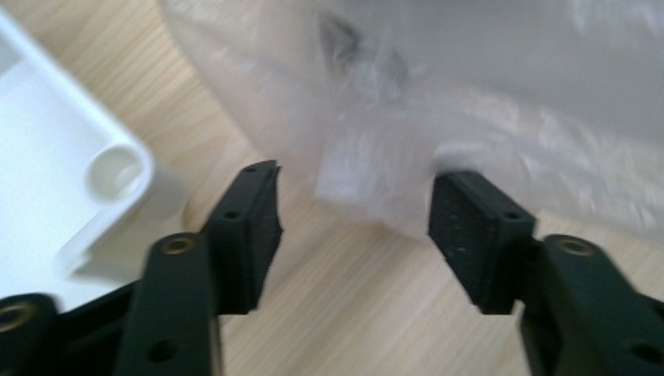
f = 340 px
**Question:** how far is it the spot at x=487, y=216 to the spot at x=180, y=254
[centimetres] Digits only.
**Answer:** 6.7

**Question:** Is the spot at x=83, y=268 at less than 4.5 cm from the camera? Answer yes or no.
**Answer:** no

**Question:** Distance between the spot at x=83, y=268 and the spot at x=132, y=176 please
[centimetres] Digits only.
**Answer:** 2.7

